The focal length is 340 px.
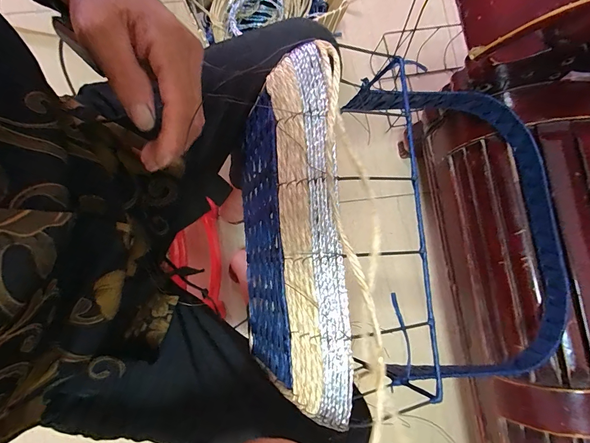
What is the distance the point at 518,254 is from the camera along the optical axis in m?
0.571

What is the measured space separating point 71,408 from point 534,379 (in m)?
0.655

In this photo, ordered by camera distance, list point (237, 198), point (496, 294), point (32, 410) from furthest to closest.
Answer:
1. point (237, 198)
2. point (496, 294)
3. point (32, 410)

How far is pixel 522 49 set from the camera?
0.474m

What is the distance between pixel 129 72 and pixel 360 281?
208mm

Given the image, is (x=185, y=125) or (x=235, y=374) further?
(x=235, y=374)

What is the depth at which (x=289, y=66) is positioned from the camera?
1.044ft

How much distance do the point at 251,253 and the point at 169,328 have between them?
13.2 cm

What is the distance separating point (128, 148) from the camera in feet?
1.220

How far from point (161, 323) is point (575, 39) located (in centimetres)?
65.6

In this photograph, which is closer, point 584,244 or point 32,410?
point 32,410

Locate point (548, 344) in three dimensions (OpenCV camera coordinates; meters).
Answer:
(0.365, 0.177, 0.494)

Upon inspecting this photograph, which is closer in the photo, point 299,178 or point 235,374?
point 299,178

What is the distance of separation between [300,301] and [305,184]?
4.10 inches

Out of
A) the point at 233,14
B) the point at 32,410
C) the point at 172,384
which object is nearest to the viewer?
the point at 32,410

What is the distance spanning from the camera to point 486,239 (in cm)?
61.5

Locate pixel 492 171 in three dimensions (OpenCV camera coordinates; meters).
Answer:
(0.346, -0.087, 0.600)

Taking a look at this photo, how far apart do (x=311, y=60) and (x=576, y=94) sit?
0.578 meters

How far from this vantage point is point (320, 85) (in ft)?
1.016

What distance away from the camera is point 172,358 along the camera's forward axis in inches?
15.23

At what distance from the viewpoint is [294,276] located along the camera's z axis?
0.302 meters

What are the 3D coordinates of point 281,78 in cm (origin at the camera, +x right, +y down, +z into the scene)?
(-1.3, -13.5, 31.9)

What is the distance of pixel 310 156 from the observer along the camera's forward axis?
0.307 m
